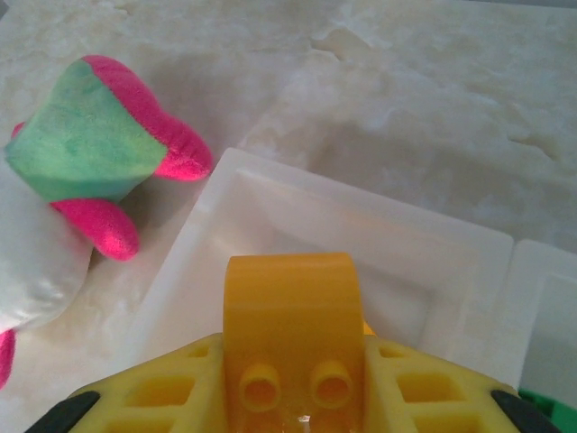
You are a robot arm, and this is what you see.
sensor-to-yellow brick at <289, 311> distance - 8.0 cm.
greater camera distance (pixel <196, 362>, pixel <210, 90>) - Pixel <210, 90>.
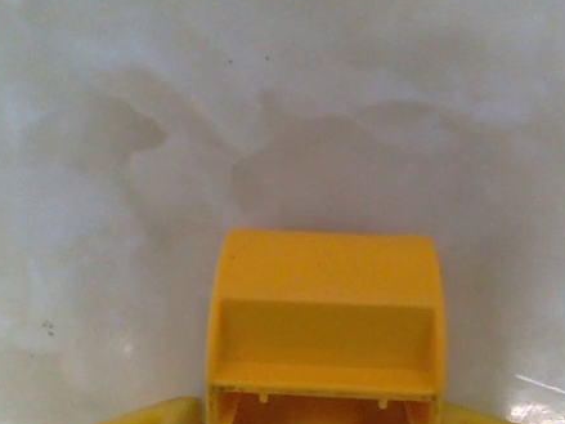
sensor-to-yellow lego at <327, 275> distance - 7.2 cm.
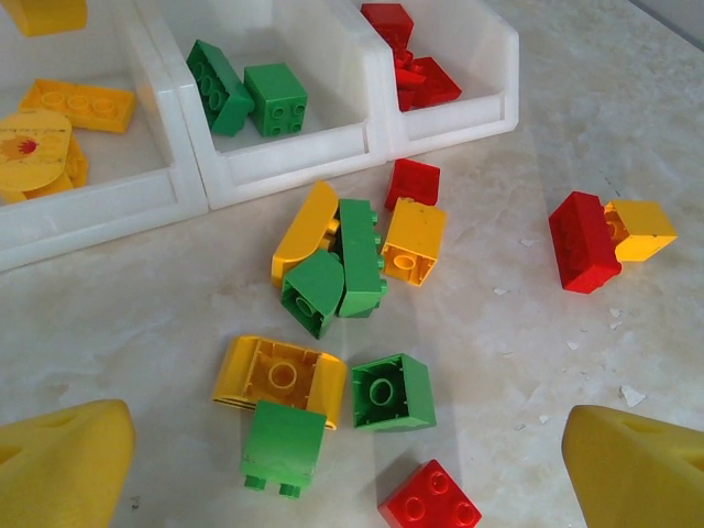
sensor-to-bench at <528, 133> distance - 37.7 cm.
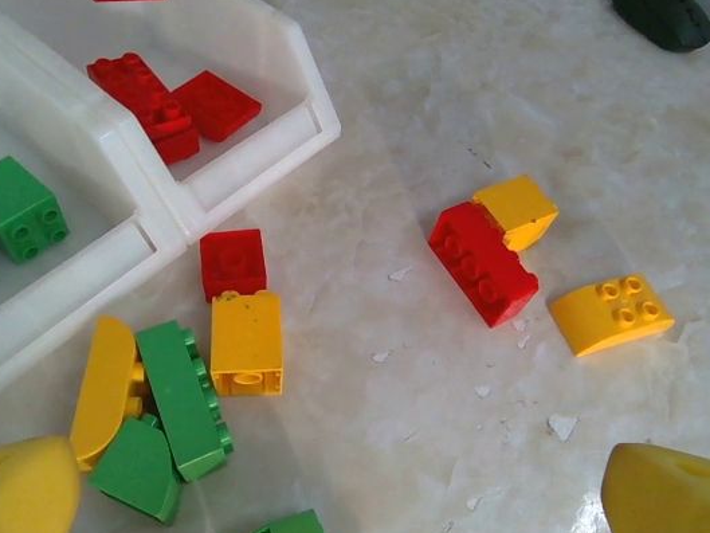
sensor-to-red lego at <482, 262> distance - 28.1 cm.
